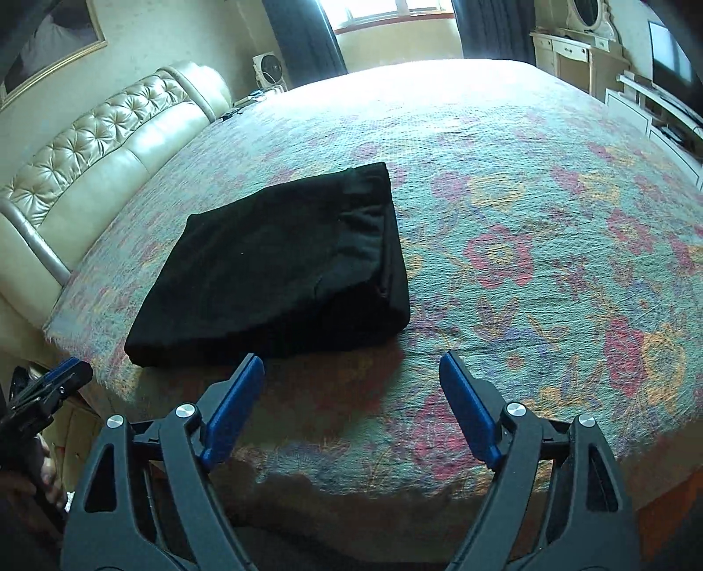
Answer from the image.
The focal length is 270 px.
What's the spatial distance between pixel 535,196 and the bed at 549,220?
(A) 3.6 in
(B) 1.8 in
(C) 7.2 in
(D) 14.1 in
B
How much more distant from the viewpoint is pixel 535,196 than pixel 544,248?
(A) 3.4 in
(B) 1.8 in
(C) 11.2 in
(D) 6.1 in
B
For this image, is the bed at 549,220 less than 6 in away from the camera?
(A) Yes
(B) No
B
